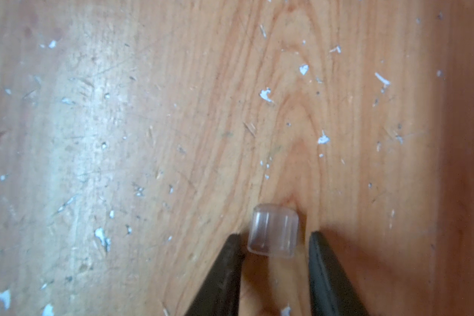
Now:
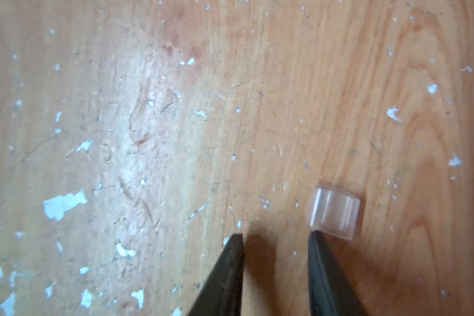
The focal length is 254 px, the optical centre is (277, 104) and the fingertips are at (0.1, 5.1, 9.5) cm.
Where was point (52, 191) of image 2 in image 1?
out of view
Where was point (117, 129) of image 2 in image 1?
out of view
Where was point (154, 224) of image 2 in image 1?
[18, 221]
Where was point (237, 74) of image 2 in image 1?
[106, 58]
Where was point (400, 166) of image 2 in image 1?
[273, 146]
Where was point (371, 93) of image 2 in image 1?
[245, 75]
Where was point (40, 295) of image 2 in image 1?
out of view
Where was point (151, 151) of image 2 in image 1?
[12, 144]
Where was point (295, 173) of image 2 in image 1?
[169, 159]
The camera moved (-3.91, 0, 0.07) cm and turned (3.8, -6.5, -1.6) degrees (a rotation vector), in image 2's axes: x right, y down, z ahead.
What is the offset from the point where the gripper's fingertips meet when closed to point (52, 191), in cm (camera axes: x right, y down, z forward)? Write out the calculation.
Same point in image 1: out of view, so can't triangulate
Depth ≈ 11.2 cm
Right of the camera ≈ -9.9 cm
Down from the camera ≈ 3.6 cm
From the fingertips = (right, down, depth) - fingertips = (-9.9, 3.6, 11.2) - (0.1, 5.1, 9.5) = (-10.0, -1.5, 1.7) cm
Between the fingers? no
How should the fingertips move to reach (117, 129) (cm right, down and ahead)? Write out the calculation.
Same point in image 1: out of view, so can't triangulate
Depth ≈ 11.2 cm
Right of the camera = (x - centre x) * depth / focal length = (117 - 277) * 11.2 / 254 = -7.1 cm
Down from the camera = (y - centre y) * depth / focal length = (129 - 104) * 11.2 / 254 = 1.1 cm
From the fingertips = (right, down, depth) - fingertips = (-7.1, 1.1, 11.2) - (0.1, 5.1, 9.5) = (-7.2, -4.0, 1.7) cm
Between the fingers? no
